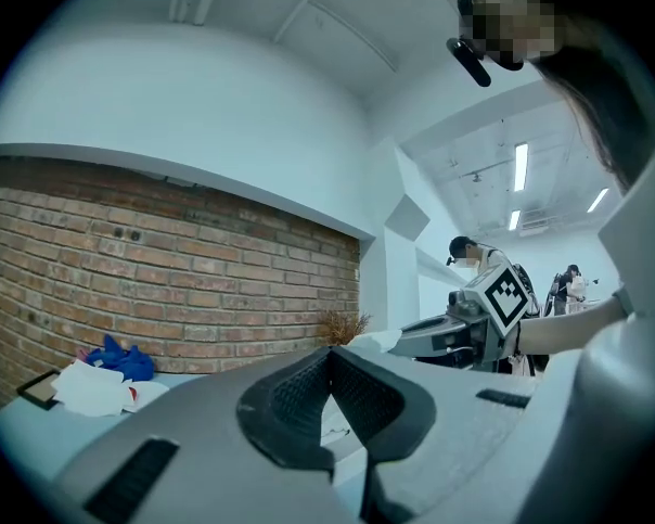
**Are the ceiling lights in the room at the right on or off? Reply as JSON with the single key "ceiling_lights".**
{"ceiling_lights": "on"}

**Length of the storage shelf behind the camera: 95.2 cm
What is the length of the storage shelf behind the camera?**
95.2 cm

**camera to the tissue @ 374,341 distance pls
[inches]**
7.1 inches

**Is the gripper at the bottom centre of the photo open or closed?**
Partly open

**Estimate how far the spot at pixel 438,340 lies from the spot at pixel 453,303 in the physical scene. [inches]**
2.9 inches

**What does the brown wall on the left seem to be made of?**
Brick

